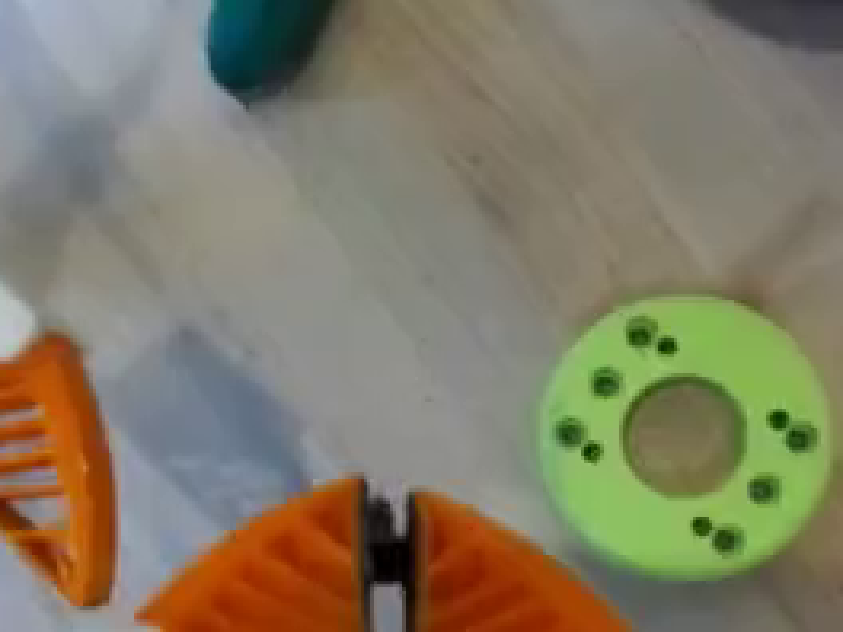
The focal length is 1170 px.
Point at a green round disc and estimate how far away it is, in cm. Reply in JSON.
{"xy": [672, 336], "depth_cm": 36.3}
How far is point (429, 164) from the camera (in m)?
0.397
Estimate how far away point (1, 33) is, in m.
0.425
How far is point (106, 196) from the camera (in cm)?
41.6
